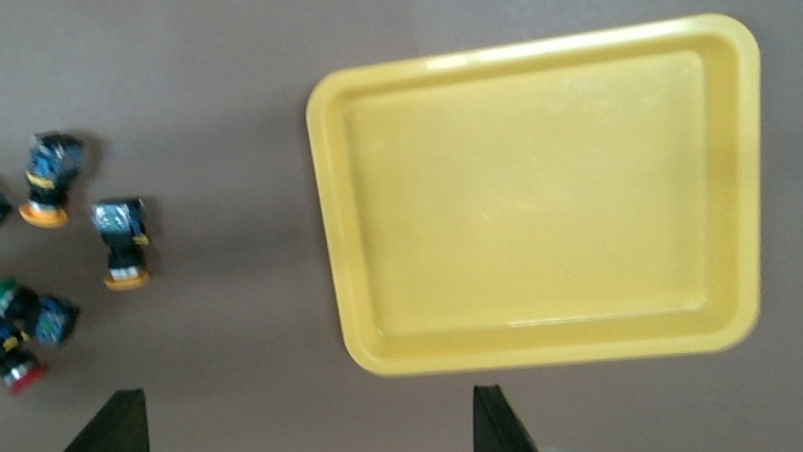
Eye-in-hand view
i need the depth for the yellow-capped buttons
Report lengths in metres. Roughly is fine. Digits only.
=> 0.49
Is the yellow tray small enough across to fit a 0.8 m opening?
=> yes
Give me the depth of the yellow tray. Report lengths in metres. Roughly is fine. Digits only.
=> 0.47
